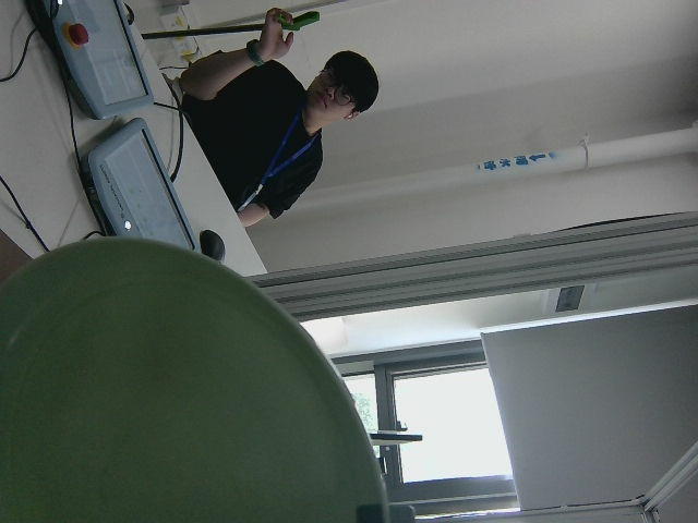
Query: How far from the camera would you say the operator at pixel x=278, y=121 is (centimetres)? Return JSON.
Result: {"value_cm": 165.9}
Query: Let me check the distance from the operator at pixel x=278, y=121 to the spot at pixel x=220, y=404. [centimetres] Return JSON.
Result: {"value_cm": 155.8}
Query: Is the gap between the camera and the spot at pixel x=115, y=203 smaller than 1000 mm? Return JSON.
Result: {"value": true}
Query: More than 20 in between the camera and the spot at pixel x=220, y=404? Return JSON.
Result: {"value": false}
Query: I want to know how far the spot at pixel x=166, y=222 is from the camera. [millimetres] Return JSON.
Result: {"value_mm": 979}
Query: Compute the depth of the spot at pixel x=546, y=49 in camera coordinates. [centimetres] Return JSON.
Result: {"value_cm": 249.6}
